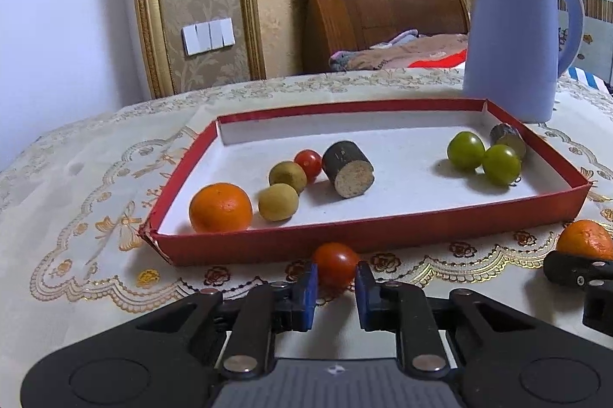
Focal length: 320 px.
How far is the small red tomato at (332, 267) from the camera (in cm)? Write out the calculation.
Actual span ~ 2.4 cm
Edge pixels: (327, 286), (340, 243)
Apparent span = sqrt((340 - 327)**2 + (286 - 243)**2) = 45 px
Distance from the camera = focal length * actual span / apparent span = 320 * 2.4 / 45 = 17.1 cm
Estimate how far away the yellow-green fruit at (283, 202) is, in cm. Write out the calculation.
Actual span ~ 2.9 cm
Edge pixels: (258, 202), (298, 202)
Apparent span = 298 - 258 = 40 px
Distance from the camera = focal length * actual span / apparent span = 320 * 2.9 / 40 = 23.2 cm
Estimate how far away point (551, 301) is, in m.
0.154
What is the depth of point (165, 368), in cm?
5.3
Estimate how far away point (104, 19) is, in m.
0.643
